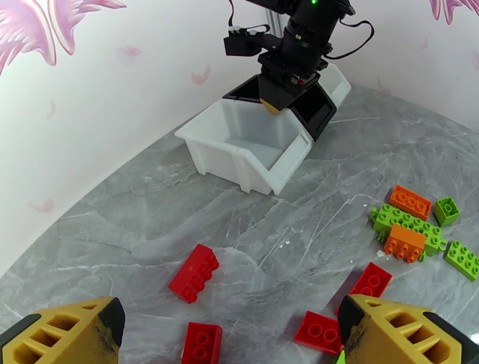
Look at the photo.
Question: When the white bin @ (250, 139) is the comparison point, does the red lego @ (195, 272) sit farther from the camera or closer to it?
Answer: Closer

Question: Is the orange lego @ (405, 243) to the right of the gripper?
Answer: Yes

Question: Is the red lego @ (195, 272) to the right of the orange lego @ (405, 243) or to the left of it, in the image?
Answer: Left

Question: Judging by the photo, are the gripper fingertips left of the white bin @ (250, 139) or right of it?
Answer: Left

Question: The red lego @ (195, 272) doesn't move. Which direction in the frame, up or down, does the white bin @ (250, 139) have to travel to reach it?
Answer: Down

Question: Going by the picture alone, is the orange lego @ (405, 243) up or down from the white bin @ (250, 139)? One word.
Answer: Down

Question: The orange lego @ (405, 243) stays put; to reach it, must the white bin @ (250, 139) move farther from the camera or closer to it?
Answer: Closer

